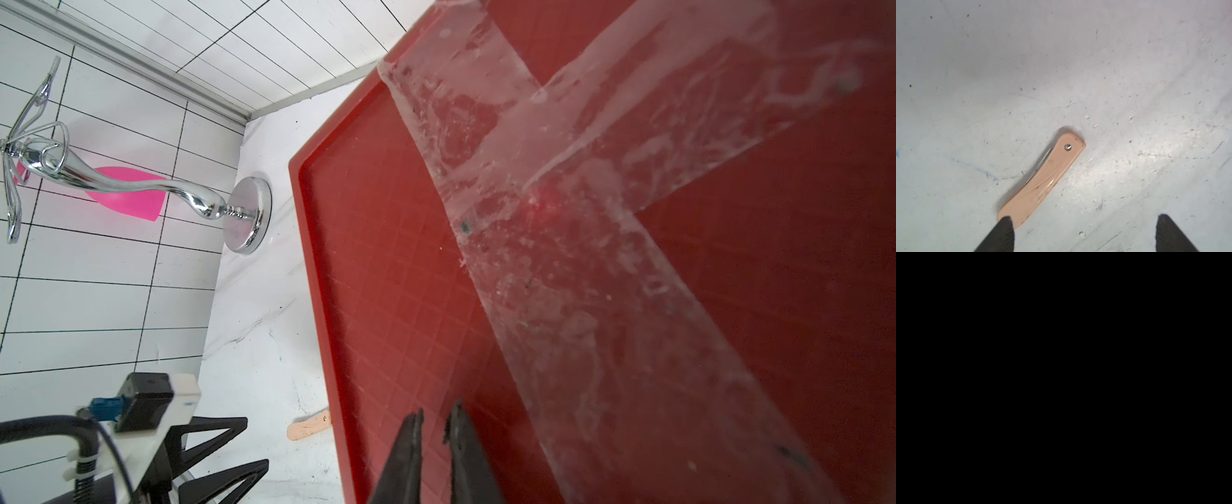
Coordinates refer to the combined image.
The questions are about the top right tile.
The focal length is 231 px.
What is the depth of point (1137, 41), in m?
0.187
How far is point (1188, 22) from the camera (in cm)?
18.7
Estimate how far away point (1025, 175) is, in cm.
20.0
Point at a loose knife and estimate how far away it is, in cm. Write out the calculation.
Position in the image: (1041, 181)
Edges: (1033, 173), (1052, 189)
Apparent span = sqrt((1052 - 1033)^2 + (189 - 173)^2) = 25 px
Real span: about 2.1 cm
Distance = focal length * real span / apparent span = 231 * 2.1 / 25 = 19.4 cm
